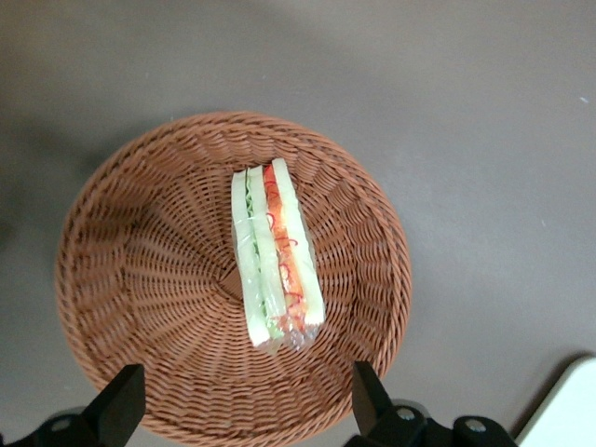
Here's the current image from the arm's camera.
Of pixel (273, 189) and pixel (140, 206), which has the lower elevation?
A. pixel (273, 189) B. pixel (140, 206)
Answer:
B
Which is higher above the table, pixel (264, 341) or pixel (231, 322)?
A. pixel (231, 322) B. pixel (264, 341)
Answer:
B
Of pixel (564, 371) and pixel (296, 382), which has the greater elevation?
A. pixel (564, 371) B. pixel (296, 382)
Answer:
B
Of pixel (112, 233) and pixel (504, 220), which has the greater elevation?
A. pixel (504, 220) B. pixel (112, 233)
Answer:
B
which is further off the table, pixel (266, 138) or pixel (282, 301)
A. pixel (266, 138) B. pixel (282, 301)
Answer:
B
